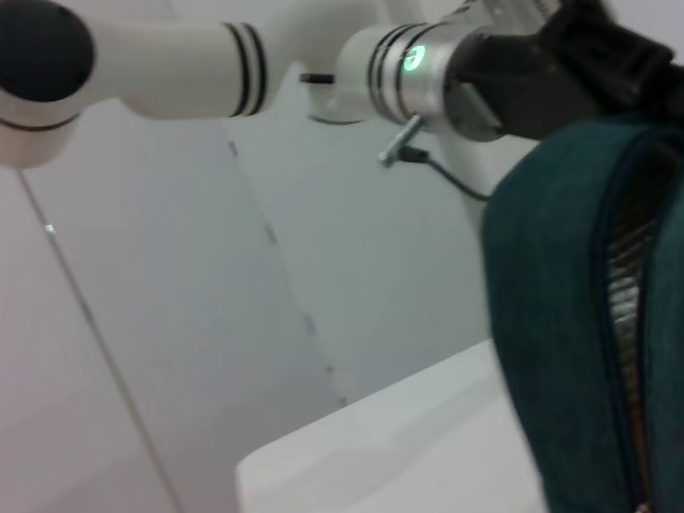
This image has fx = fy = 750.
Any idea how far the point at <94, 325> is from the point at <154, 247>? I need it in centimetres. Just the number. 17.4
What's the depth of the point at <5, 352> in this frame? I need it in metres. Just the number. 1.334
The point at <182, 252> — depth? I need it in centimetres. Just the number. 138.4
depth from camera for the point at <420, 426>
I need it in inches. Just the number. 23.2
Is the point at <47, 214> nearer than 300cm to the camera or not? Yes.
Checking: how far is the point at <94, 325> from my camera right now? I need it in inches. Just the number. 53.7
